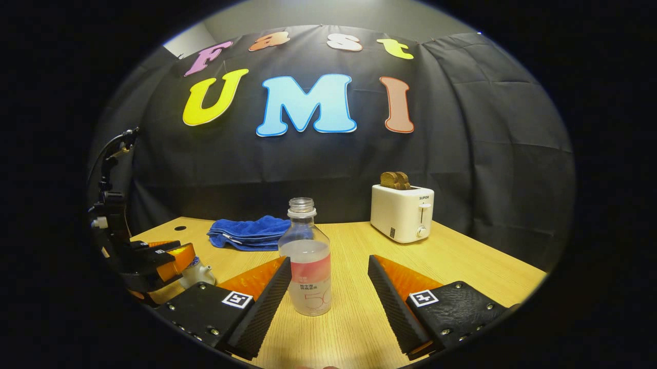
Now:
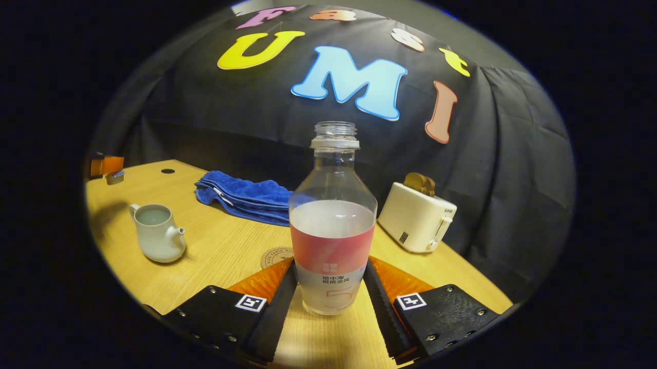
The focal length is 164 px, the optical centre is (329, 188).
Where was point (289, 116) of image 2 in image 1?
[263, 155]
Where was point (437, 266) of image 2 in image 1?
[434, 252]
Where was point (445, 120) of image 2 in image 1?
[403, 110]
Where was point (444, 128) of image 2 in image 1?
[405, 118]
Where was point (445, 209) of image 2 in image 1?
[420, 197]
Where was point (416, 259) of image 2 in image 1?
[411, 249]
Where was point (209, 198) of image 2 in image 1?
[221, 242]
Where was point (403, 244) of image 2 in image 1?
[394, 238]
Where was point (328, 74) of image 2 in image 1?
[282, 107]
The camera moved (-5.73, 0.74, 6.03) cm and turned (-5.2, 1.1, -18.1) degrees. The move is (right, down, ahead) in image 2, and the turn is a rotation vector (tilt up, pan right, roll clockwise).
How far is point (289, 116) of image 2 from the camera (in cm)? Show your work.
In image 1: (263, 155)
Lens distortion: too large to triangulate
Depth by eye ≈ 42.4 cm
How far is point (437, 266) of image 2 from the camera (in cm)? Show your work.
In image 1: (434, 252)
Lens distortion: too large to triangulate
Depth by eye ≈ 28.2 cm
